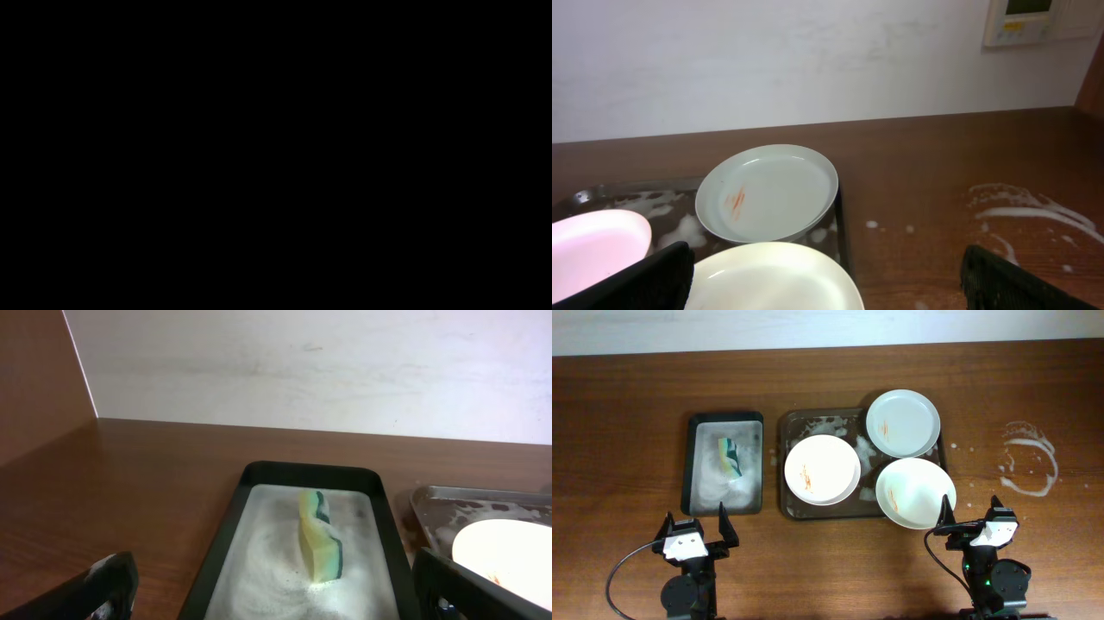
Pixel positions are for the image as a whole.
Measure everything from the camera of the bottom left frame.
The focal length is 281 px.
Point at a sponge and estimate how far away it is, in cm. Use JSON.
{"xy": [321, 536], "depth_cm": 26.6}
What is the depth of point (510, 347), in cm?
49.0
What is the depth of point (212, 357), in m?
0.575
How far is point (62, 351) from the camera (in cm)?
58.3
